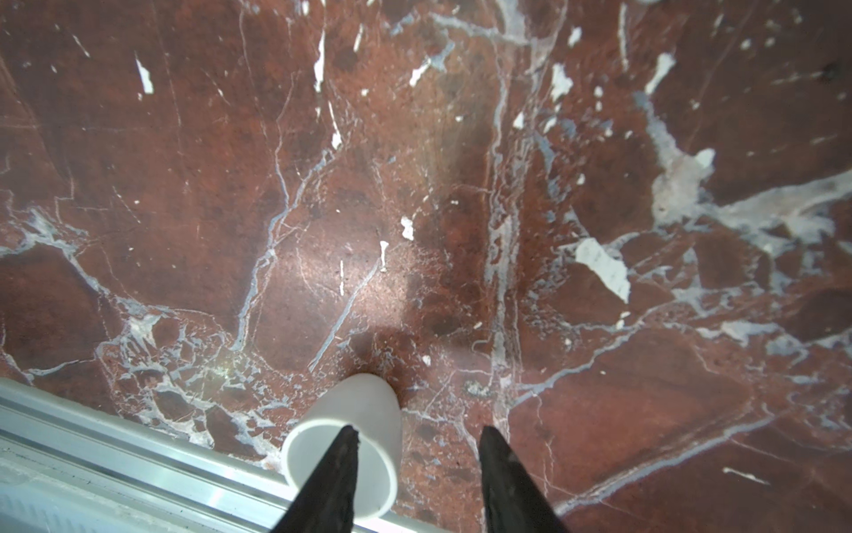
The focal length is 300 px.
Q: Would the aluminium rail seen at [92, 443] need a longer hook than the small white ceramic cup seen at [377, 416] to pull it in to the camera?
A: yes
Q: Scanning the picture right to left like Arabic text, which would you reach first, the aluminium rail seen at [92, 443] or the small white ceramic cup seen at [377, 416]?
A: the small white ceramic cup
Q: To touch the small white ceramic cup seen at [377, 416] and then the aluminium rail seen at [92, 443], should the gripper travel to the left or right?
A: left
